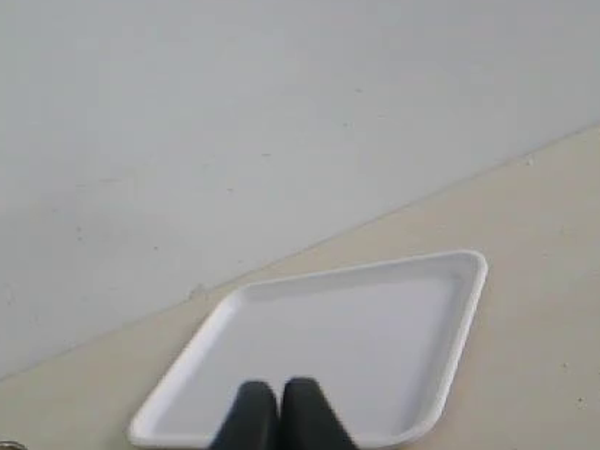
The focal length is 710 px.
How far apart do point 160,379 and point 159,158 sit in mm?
202

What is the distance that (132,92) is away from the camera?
25.03 inches

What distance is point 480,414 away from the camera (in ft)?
1.352

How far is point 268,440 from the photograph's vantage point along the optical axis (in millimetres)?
93

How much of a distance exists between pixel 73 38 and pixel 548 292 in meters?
0.433

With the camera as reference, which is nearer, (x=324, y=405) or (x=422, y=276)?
(x=324, y=405)

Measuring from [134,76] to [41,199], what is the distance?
0.152 metres

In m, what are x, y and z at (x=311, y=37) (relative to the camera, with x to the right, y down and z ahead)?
(0.010, -0.162, 0.622)

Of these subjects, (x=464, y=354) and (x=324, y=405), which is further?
(x=464, y=354)

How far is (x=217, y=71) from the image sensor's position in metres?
0.632

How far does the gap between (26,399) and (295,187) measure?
0.334m

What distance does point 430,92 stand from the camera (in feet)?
2.122

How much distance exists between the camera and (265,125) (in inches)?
25.75

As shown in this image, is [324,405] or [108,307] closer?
[324,405]

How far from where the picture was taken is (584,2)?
620mm

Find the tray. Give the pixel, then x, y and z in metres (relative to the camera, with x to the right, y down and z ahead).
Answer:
(329, 343), at (0.022, 0.090, 0.541)

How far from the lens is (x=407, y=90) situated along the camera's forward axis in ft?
2.117

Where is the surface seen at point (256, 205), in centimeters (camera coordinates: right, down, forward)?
(-4.2, -1.9, 68.8)
